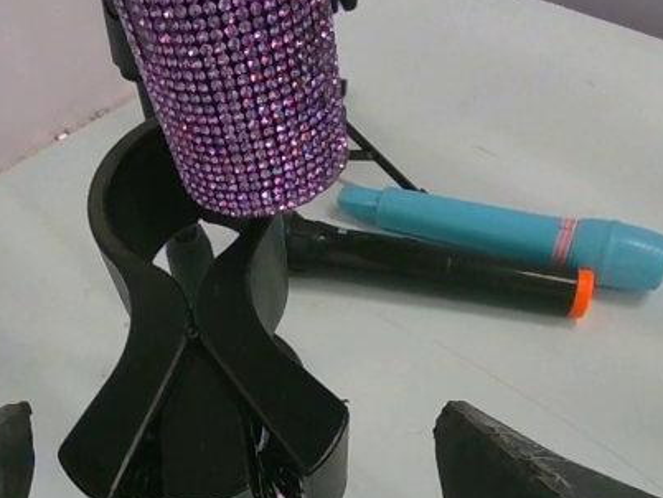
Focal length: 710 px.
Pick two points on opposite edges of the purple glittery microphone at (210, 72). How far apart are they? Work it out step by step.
True size ≈ 3.5 cm
Edge pixels: (143, 80), (335, 59)
Size in pixels = √((335 − 143)² + (80 − 59)²) = 193 px
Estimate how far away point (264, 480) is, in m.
0.137
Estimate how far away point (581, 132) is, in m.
0.604
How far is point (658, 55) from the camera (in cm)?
66.4
